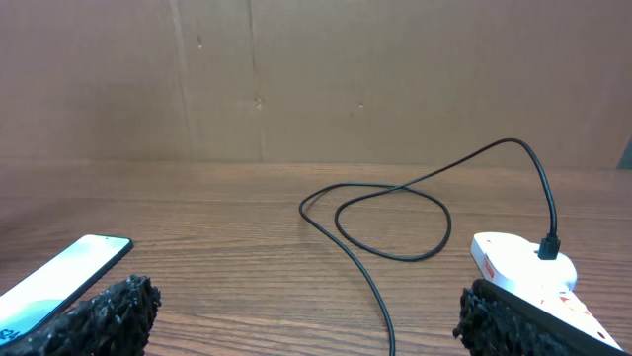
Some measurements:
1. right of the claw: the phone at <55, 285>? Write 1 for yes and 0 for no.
0
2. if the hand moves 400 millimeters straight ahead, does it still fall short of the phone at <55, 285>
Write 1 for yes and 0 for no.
0
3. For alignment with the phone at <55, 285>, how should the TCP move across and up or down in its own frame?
left: 278 millimeters / down: 177 millimeters
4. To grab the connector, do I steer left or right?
right
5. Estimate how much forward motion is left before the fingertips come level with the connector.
156 millimeters
